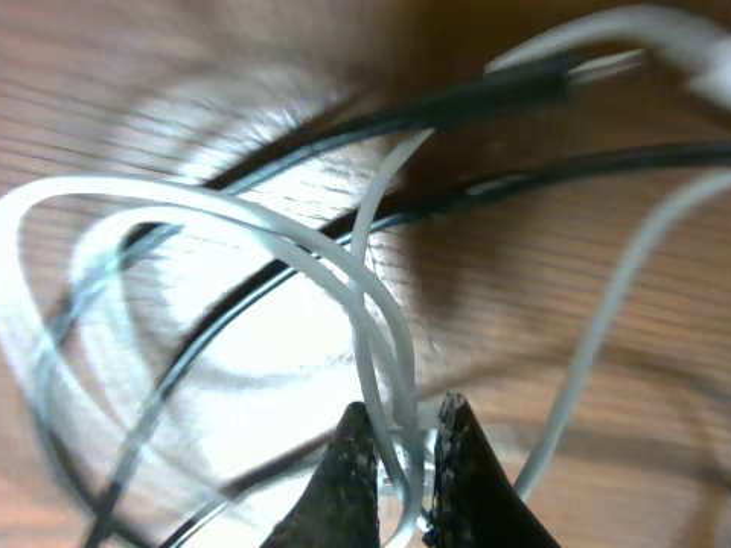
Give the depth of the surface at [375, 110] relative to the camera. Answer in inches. about 3.6 in
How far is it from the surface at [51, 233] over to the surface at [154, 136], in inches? about 1.4 in
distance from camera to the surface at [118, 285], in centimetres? about 11.6 cm
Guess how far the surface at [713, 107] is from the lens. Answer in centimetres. about 8.8 cm
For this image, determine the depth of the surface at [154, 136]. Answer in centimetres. about 9.8 cm
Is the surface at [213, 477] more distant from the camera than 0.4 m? nope
